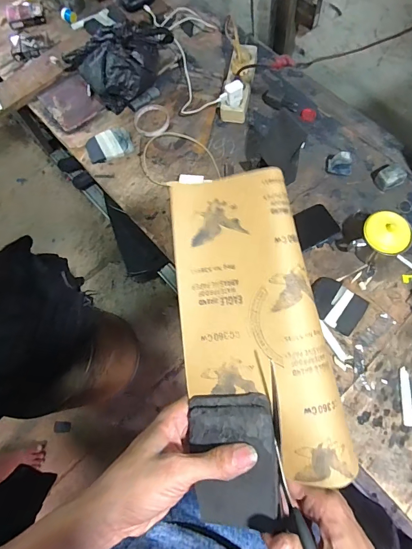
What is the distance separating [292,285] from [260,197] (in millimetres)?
84

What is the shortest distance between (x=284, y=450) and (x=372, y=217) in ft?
1.503

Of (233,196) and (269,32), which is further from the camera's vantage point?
(269,32)

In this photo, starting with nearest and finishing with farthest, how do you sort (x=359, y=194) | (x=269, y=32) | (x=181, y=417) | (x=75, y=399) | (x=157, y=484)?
1. (x=157, y=484)
2. (x=181, y=417)
3. (x=359, y=194)
4. (x=269, y=32)
5. (x=75, y=399)

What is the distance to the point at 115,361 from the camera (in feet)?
3.940

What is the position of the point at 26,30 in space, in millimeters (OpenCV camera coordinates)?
(-486, -663, 945)

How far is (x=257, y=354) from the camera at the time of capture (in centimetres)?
30.7

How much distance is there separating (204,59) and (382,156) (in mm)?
501

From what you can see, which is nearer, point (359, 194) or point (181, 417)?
point (181, 417)

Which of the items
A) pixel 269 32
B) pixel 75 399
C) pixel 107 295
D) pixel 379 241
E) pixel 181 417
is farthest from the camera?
pixel 107 295

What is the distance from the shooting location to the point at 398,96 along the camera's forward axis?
795 mm

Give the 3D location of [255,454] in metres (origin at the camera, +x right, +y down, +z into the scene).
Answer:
(0.040, 0.143, 0.283)

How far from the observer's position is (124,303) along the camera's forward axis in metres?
1.604

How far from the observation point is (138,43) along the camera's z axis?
798 mm

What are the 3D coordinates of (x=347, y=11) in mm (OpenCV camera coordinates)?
(313, -581, 739)

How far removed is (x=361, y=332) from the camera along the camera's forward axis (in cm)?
64.6

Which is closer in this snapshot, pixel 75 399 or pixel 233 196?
pixel 233 196

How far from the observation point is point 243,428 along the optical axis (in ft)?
0.960

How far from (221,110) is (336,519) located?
76.2 cm

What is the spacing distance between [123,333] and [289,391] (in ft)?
3.232

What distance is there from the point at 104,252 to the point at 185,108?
992 millimetres

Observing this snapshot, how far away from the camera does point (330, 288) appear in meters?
0.648

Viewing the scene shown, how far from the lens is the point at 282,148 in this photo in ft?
2.124
